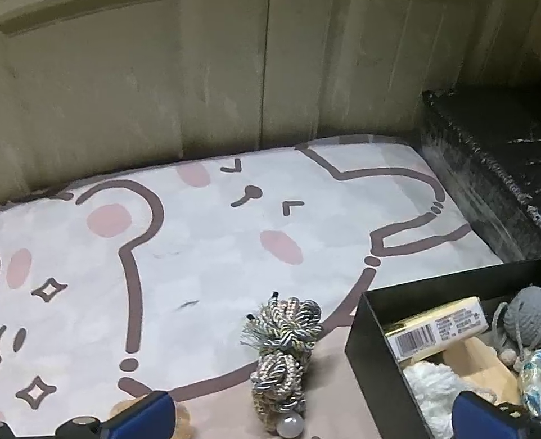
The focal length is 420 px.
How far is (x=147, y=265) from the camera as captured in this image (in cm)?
36.0

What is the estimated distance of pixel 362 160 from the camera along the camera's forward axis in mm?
480

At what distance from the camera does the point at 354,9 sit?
39.9 cm

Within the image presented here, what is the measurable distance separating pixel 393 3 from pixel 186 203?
0.305 m

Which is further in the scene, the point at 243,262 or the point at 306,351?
the point at 243,262

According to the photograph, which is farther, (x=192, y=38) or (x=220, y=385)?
(x=192, y=38)

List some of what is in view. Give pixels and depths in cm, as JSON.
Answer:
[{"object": "black box", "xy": [373, 376], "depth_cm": 25.6}, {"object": "cartoon-bear mat", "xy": [212, 247], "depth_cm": 37.9}]

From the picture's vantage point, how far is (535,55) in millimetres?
483

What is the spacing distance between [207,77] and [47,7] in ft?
0.602

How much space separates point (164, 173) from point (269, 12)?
19.9cm

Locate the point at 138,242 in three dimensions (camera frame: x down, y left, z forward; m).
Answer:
(0.018, 0.123, 0.379)

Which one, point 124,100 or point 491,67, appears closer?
point 124,100

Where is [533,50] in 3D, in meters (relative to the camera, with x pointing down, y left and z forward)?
(-0.259, -0.354, 0.475)

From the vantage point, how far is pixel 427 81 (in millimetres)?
486

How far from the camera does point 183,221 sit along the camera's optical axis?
40.2 centimetres

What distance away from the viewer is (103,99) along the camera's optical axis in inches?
15.66

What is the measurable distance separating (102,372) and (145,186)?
208mm

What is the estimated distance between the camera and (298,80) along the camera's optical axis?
451 millimetres
